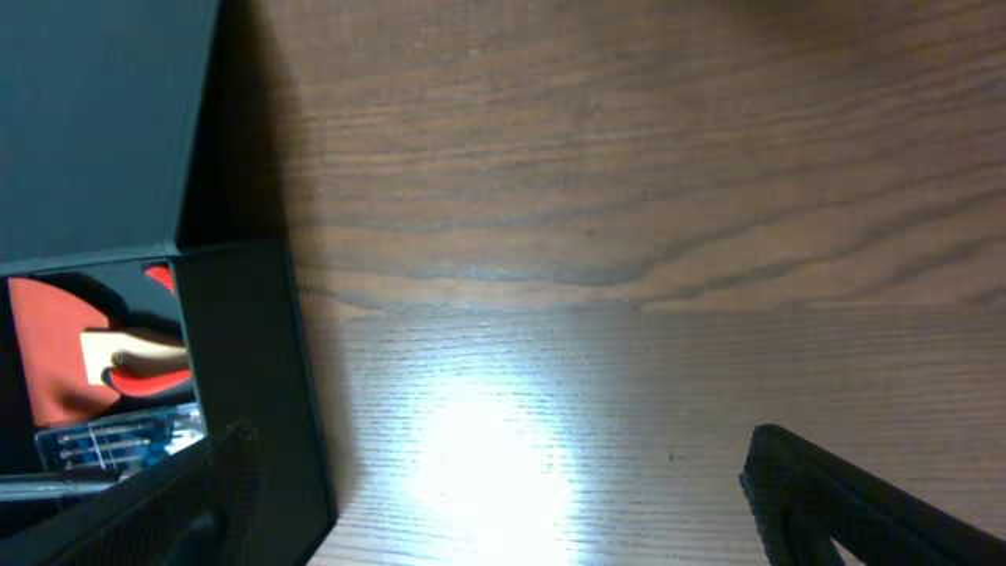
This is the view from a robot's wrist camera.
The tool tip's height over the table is 0.177 metres.
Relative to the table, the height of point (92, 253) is 0.081 metres.
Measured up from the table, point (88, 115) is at 0.049 metres.
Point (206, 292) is 0.065 metres above the table.
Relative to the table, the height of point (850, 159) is 0.000 metres.
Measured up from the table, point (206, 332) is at 0.070 metres.
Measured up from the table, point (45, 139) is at 0.052 metres.
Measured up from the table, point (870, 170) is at 0.000 metres.
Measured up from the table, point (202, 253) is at 0.064 metres.
